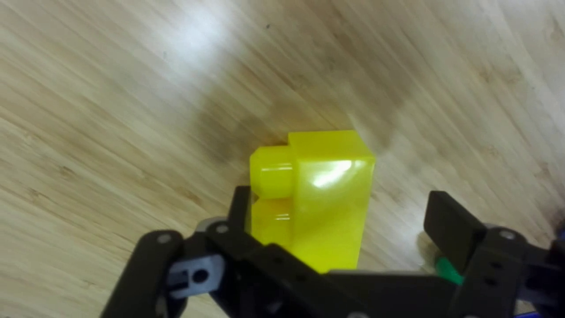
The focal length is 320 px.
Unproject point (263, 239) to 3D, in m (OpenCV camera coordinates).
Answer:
(-0.010, 0.039, 0.162)

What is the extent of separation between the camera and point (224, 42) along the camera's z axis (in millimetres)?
146

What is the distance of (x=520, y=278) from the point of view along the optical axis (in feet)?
0.29

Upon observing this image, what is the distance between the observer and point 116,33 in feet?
0.46

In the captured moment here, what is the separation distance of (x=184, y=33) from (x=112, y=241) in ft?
0.44

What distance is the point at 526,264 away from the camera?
0.11 metres

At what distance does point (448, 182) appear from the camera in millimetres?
197

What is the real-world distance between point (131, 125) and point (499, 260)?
161 mm

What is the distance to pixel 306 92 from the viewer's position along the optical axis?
16.1 centimetres

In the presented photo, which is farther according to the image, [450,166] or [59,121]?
[450,166]

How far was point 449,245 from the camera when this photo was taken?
13.9 centimetres

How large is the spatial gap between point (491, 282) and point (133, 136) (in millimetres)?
160

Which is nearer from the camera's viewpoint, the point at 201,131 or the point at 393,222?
the point at 201,131

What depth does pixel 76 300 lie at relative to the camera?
22.0 cm

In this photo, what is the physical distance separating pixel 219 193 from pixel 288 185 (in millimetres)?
54

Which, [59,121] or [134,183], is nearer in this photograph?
[59,121]

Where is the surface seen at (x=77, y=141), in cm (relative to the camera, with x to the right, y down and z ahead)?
(-10.4, -1.0, 16.4)

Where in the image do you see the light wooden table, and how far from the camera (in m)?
(111, 106), 0.157 m
